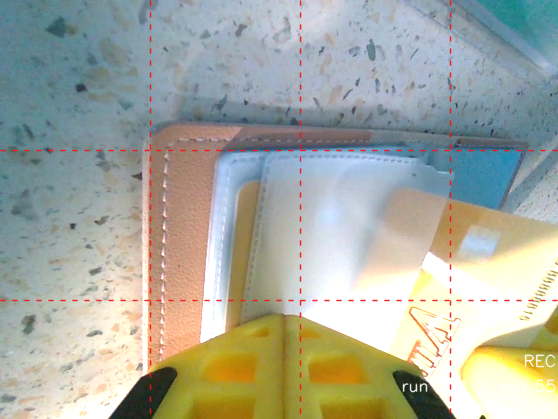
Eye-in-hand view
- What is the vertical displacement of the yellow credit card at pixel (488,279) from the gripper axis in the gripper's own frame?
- up by 0.2 inches
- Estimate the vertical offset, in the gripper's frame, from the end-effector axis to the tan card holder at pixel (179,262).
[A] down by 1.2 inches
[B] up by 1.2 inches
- B
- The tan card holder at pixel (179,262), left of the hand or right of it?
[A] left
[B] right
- A
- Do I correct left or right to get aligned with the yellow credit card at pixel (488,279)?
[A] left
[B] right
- B
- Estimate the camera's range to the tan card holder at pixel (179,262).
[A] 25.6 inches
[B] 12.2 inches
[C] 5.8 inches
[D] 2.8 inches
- D
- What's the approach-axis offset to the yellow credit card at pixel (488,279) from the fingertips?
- 0.7 inches
